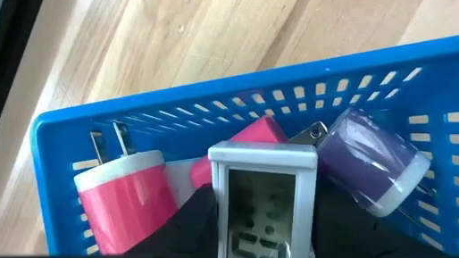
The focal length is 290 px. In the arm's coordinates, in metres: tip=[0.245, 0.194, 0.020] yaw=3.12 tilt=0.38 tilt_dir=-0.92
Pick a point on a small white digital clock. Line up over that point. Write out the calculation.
Small white digital clock: pixel (263, 220)
Spot straight below the gripper: (267, 194)
Error right in the picture ≈ 0.001 m
Error up in the picture ≈ -0.005 m
Picture right, in the arm's axes = (cos(yaw), sin(yaw)) = (cos(3.12), sin(3.12)) = (-1.000, 0.022)
Picture up, in the arm's axes = (-sin(yaw), cos(yaw)) = (-0.022, -1.000)
Move = error right × picture right + error up × picture up = 0.001 × (-1.000, 0.022) + (-0.005) × (-0.022, -1.000) = (-0.001, 0.005) m
New position = tip + move = (0.245, 0.194) + (-0.001, 0.005) = (0.244, 0.199) m
Length of the move = √((-0.001)² + 0.005²) = 0.005 m
Already lined up (within 0.02 m)? 0.005 < 0.02, so yes
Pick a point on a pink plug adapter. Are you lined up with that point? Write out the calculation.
Pink plug adapter: pixel (123, 195)
Spot straight below the gripper: (267, 194)
Error right in the picture ≈ -0.048 m
Error up in the picture ≈ 0.002 m
Picture right, in the arm's axes = (cos(yaw), sin(yaw)) = (cos(3.12), sin(3.12)) = (-1.000, 0.022)
Picture up, in the arm's axes = (-sin(yaw), cos(yaw)) = (-0.022, -1.000)
Move = error right × picture right + error up × picture up = -0.048 × (-1.000, 0.022) + 0.002 × (-0.022, -1.000) = (0.048, -0.003) m
New position = tip + move = (0.245, 0.194) + (0.048, -0.003) = (0.293, 0.191) m
Length of the move = √(0.048² + (-0.003)²) = 0.048 m
Lined up (within 0.02 m)? 0.048 ≥ 0.02, so no
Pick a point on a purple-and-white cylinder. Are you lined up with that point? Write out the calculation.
Purple-and-white cylinder: pixel (370, 159)
Spot straight below the gripper: (267, 194)
Error right in the picture ≈ 0.037 m
Error up in the picture ≈ 0.013 m
Picture right, in the arm's axes = (cos(yaw), sin(yaw)) = (cos(3.12), sin(3.12)) = (-1.000, 0.022)
Picture up, in the arm's axes = (-sin(yaw), cos(yaw)) = (-0.022, -1.000)
Move = error right × picture right + error up × picture up = 0.037 × (-1.000, 0.022) + 0.013 × (-0.022, -1.000) = (-0.037, -0.012) m
New position = tip + move = (0.245, 0.194) + (-0.037, -0.012) = (0.208, 0.182) m
Length of the move = √((-0.037)² + (-0.012)²) = 0.039 m
Lined up (within 0.02 m)? 0.039 ≥ 0.02, so no
